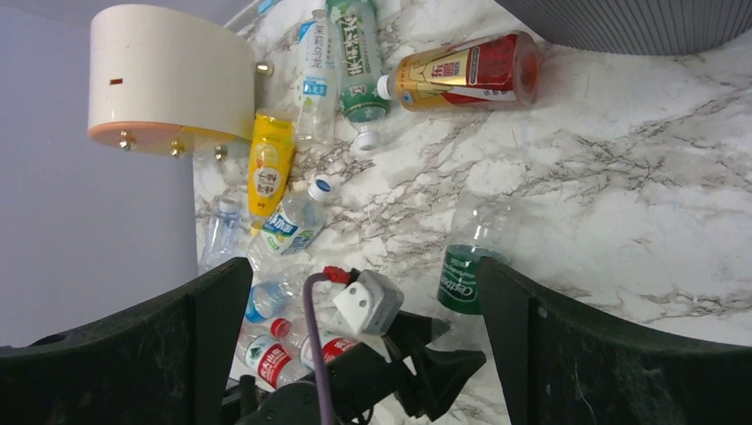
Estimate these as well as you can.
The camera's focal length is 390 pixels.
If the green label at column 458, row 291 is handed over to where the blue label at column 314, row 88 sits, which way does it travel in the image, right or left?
left

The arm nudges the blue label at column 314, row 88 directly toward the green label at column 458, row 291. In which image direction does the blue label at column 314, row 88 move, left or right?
right

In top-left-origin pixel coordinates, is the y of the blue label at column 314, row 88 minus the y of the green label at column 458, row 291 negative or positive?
negative

